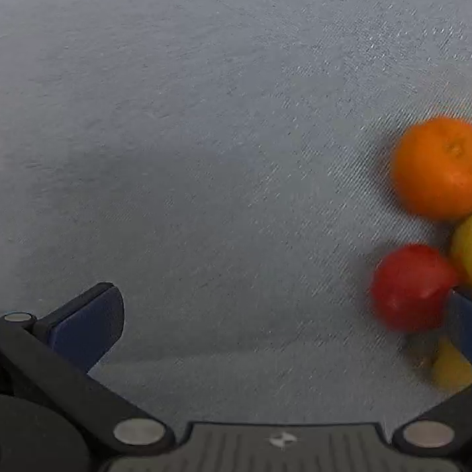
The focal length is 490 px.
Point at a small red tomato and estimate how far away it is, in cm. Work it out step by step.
Position in the image: (413, 281)
Opposite edges: (393, 329), (431, 247)
Span in pixels = sqrt((431 - 393)**2 + (329 - 247)**2) = 90 px
True span ~ 3.1 cm
Distance = focal length * true span / span in pixels = 490 * 3.1 / 90 = 16.9 cm
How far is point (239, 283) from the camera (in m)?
0.175
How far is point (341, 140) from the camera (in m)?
0.192
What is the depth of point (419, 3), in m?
0.214
